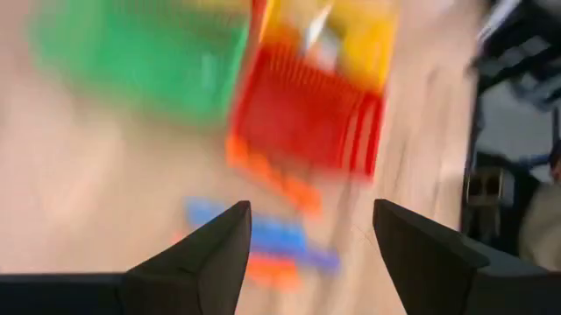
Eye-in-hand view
Question: How far does the camera sit from point [147, 168]? Measure in millimeters. No need to be exact.
Answer: Approx. 261 mm

Question: Tell me the distance between point [163, 231] and point [398, 22]. Measure in millimeters. No need to be exact.
Answer: Approx. 446 mm

Question: For this image, determine the depth of point [51, 53]. Measure in millimeters. No need to be exact.
Answer: Approx. 252 mm

Question: Distance to point [398, 22] exceeds distance to point [163, 231] by how much? Measure in millimeters. No need to be exact.
Answer: Approx. 194 mm

